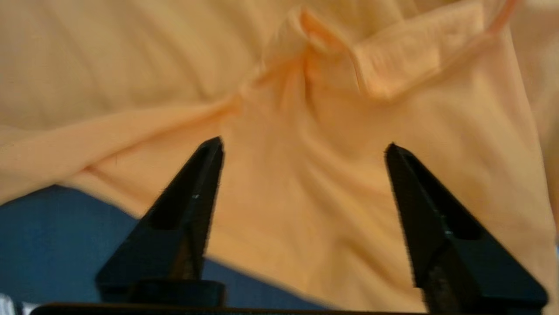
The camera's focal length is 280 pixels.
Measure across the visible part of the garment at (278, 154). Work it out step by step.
Real size ≈ 16.5 cm
Edge pixels: (278, 28), (278, 285)
Size in pixels = 285 - 28 = 257 px
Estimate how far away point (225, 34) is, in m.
0.181
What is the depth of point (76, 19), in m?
0.203
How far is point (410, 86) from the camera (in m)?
0.160
